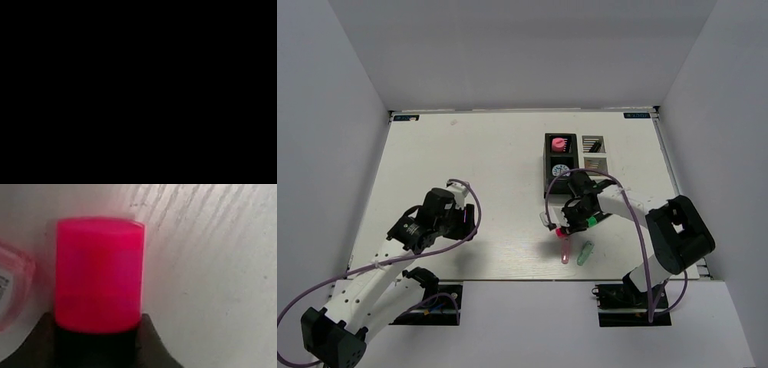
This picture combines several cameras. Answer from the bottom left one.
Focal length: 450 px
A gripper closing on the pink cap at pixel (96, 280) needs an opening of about 2.6cm.
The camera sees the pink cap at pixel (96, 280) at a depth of 12.7cm.
